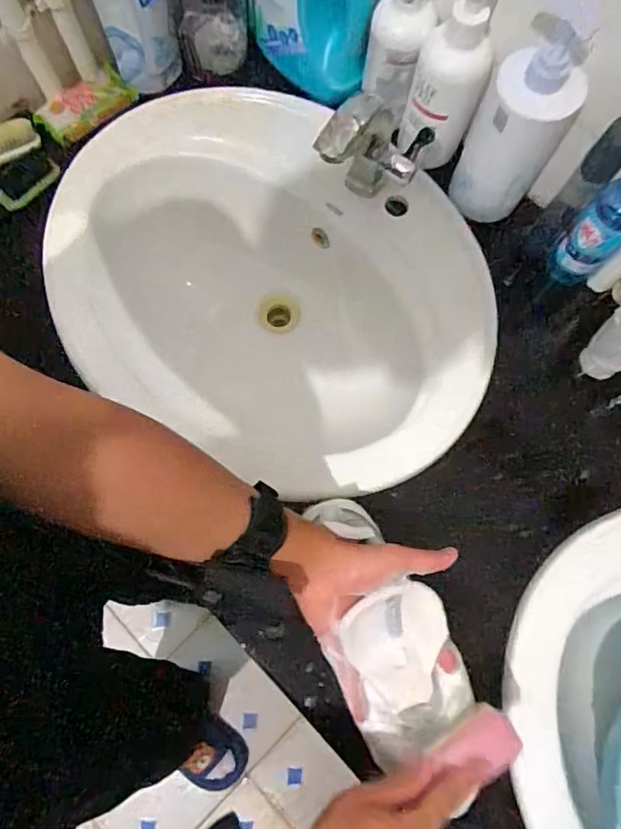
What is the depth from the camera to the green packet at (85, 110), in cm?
68.8
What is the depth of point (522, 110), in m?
0.53
